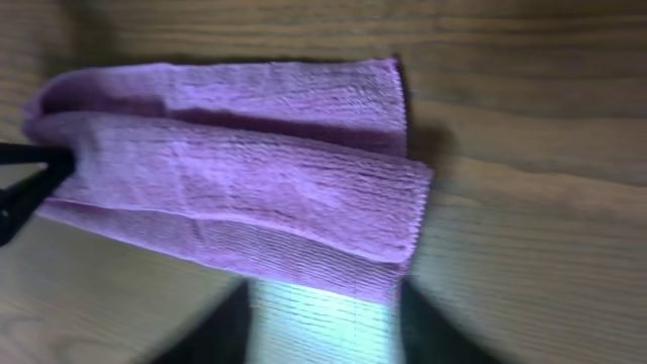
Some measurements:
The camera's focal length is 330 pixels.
the purple cloth at 246,175 offset from the gripper tips along pointing direction = 0.103 m.
lateral correction for the purple cloth at 246,175 = Left.
